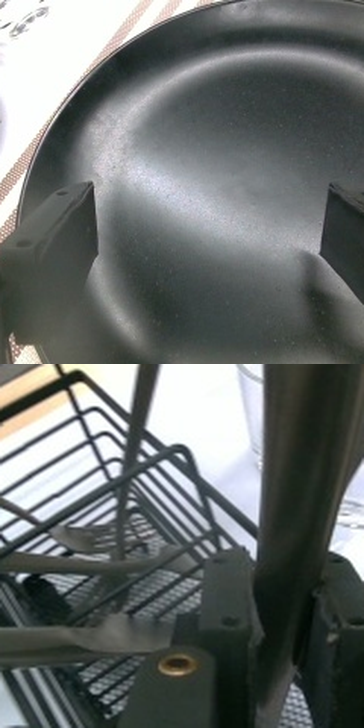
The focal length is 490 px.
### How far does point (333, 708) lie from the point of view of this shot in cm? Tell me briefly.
7.5 centimetres from the camera.

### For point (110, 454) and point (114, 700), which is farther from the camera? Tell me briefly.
Point (110, 454), by depth.

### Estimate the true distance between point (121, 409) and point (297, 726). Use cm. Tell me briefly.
approx 17.0 centimetres

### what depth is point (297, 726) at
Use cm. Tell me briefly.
23.5 centimetres, roughly.

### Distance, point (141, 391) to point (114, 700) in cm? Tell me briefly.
Just about 15.9 centimetres.

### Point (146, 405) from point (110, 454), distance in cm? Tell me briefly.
Around 19.7 centimetres, point to point.

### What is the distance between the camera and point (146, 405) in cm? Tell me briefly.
17.4 centimetres, roughly.

